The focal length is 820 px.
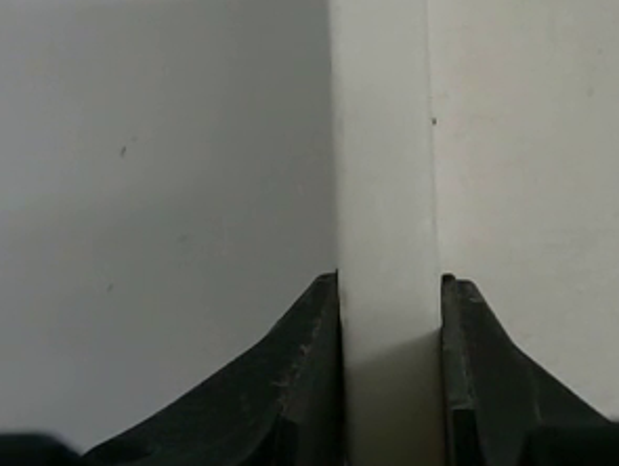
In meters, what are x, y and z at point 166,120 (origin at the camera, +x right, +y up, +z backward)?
(-0.067, 0.055, -0.409)

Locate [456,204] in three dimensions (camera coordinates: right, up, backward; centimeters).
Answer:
(2.8, 0.5, -15.3)

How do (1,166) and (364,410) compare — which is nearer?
(364,410)

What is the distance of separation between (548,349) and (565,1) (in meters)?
0.066

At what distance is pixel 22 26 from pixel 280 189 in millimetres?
149

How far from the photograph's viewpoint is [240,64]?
405 millimetres

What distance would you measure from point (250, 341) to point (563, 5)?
0.282m

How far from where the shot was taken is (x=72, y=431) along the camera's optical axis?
0.415m

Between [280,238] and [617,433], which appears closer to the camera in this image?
[617,433]

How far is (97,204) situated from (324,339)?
12.51 inches

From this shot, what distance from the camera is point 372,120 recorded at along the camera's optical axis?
12.3cm

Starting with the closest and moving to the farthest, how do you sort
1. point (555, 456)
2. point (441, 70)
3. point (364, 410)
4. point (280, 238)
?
1. point (555, 456)
2. point (364, 410)
3. point (441, 70)
4. point (280, 238)

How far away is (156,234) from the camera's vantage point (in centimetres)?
41.0

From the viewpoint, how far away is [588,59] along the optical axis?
14.9 cm

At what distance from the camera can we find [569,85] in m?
0.150

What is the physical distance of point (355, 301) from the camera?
4.94 inches

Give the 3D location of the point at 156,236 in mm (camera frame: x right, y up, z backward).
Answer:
(-72, -1, -410)

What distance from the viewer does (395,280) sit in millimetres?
121

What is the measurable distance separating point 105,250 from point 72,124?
0.207ft

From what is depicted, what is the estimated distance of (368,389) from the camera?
120 mm

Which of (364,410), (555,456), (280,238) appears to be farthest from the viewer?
(280,238)

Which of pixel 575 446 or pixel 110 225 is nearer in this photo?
pixel 575 446
